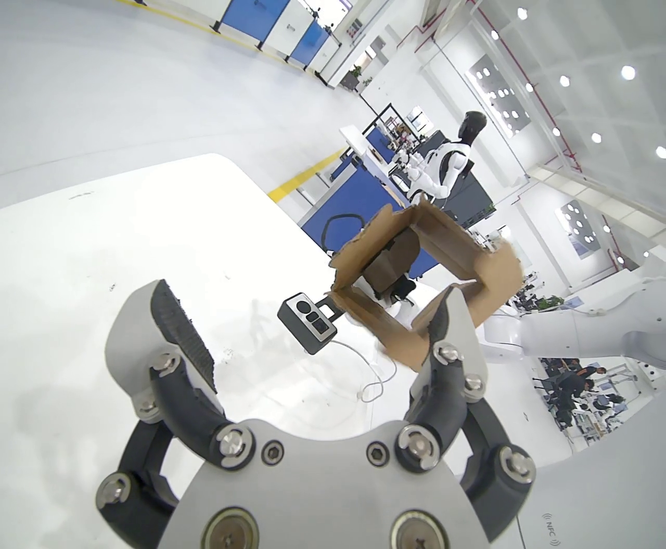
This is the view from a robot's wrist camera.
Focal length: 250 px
What's the camera depth reading for the point at (389, 413)? Measure in centimetres. No need to be exact. Number only. Answer: 164
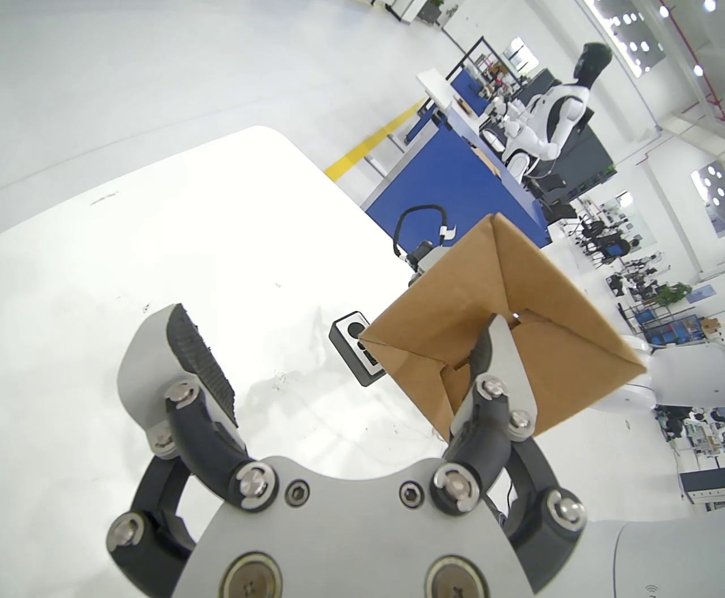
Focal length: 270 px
What's the camera depth reading for the point at (220, 31)? Measure in centimetres. No need to be exact. Number only. Answer: 180
